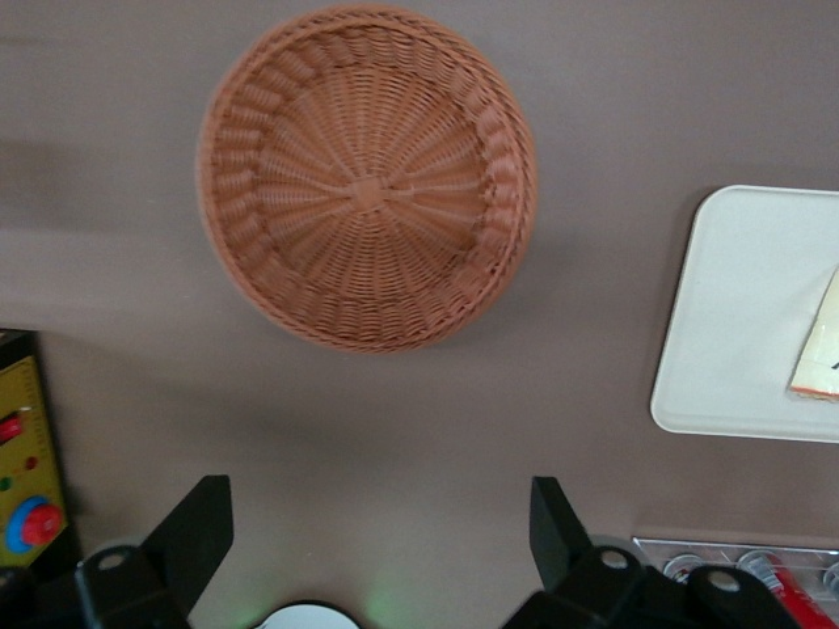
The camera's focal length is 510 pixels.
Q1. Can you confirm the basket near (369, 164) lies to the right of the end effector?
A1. no

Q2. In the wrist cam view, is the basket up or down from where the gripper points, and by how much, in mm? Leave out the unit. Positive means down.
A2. -145

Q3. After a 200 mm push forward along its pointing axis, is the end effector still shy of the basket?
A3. yes

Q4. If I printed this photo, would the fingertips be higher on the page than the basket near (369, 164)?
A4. no

